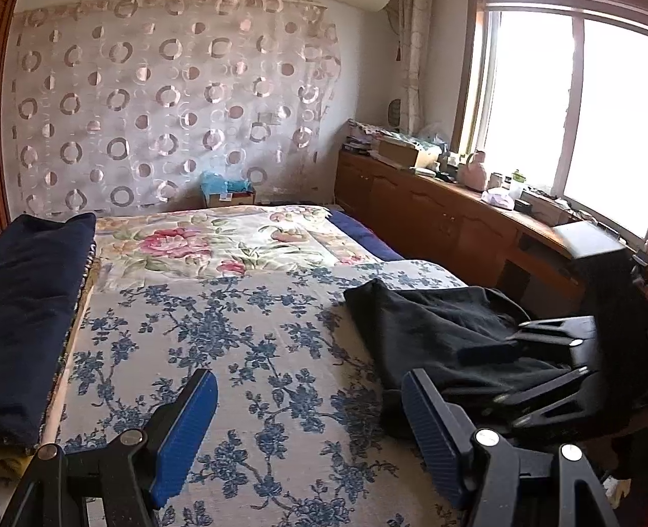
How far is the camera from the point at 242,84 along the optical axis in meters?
1.766

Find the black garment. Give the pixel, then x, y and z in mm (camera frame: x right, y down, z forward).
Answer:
(440, 331), at (124, 70, 316)

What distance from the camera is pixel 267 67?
70.13 inches

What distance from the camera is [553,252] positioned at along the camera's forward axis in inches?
45.51

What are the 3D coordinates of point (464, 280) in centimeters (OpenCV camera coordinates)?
(73.4, 7.8, 153.7)

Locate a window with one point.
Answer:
(578,115)

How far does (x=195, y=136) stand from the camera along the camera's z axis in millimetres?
1774

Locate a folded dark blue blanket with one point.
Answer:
(4,300)

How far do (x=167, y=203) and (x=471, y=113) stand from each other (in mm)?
2089

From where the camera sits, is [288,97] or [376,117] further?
[376,117]

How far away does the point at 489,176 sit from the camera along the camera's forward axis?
1606mm

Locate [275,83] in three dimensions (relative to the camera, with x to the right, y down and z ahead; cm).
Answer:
(-30.5, -121.1, 185.5)

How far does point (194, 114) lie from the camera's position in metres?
1.708

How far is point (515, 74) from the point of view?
1463mm

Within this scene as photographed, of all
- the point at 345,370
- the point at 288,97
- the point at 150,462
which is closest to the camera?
the point at 150,462

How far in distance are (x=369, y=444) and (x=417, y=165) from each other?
1.806m

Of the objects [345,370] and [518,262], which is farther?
[518,262]

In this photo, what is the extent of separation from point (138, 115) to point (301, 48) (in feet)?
3.779

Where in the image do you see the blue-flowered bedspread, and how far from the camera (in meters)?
(235, 341), 0.295 meters

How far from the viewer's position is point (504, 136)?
1.658 m

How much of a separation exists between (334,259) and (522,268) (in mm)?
888
